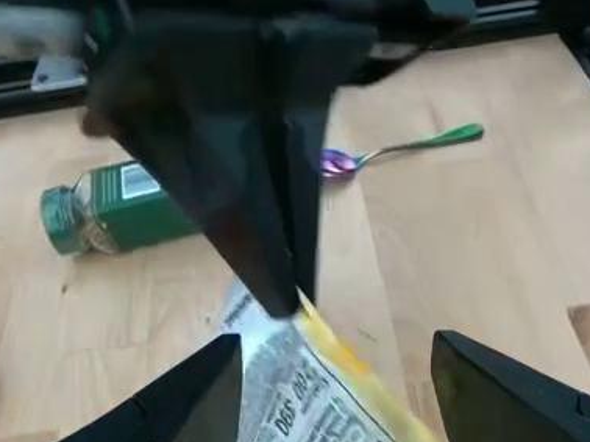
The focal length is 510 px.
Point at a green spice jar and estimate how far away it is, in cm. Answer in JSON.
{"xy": [114, 203], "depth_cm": 30.1}
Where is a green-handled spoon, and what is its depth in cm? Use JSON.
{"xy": [458, 135], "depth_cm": 35.7}
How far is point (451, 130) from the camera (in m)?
0.362
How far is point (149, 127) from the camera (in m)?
0.142
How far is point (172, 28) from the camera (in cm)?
10.7
